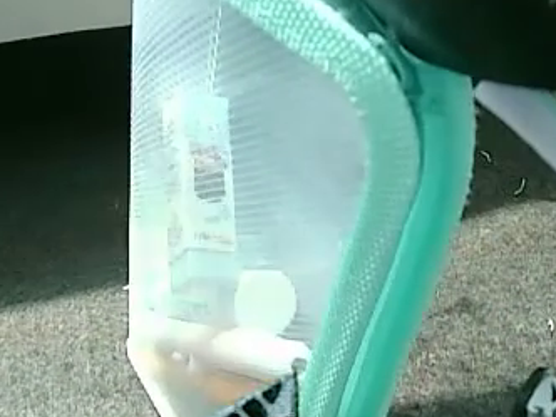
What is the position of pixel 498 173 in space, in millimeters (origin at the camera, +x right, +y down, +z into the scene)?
(123, -20, 416)

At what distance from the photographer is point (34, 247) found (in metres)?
0.414

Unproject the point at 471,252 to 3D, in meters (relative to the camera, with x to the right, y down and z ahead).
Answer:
(0.098, 0.021, 0.376)

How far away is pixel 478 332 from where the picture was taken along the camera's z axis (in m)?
0.339

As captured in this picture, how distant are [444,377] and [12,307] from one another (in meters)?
0.213

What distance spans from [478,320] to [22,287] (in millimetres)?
226

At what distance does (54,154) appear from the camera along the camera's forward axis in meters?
0.461

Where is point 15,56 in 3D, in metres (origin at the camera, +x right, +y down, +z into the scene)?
(-0.159, -0.091, 0.508)

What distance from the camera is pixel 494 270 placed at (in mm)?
365

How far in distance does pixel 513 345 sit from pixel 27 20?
0.935 feet

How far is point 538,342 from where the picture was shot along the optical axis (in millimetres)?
331

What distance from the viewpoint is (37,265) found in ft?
1.328

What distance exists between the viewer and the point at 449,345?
337mm

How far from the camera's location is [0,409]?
34.6 centimetres

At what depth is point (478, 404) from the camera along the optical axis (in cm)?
31.4

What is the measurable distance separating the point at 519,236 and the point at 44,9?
26.2 cm
